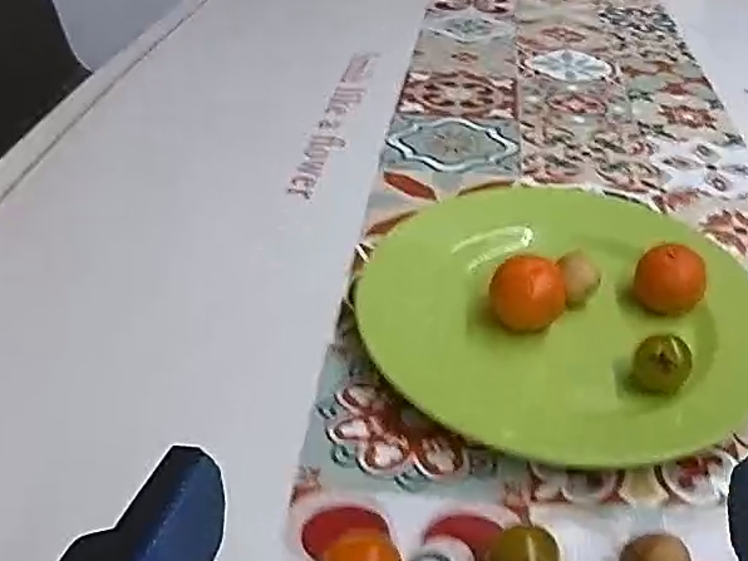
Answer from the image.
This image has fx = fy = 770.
**Question:** To get the green plate @ (557, 399) out of the picture by the shortest sideways route, do I slide it right or left? Return JSON.
**Answer:** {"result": "right"}

**Question:** Which vertical rule-of-thirds line is the orange @ (530, 291) nearer to: left or right? Return JSON.
**Answer:** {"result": "right"}

**Question:** To centre the green plate @ (557, 399) in the photo, should the green plate @ (557, 399) be slid left or right, as seen from the camera? Return JSON.
**Answer:** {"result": "left"}

